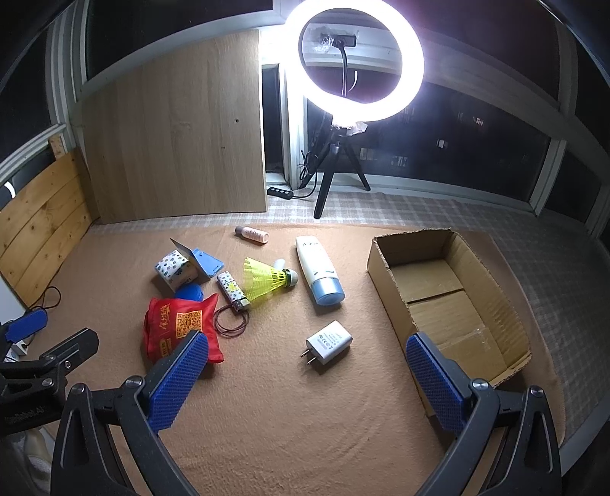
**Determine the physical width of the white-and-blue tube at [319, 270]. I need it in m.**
Close to 0.044 m.

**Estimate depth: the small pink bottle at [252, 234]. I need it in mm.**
The small pink bottle at [252, 234] sits about 427 mm away.

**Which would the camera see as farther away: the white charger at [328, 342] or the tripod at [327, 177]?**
the tripod

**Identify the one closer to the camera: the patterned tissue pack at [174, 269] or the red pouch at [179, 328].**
Closer: the red pouch

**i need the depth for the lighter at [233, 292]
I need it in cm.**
Approximately 34.1 cm.

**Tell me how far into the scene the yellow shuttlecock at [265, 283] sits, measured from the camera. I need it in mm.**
320 mm, roughly.

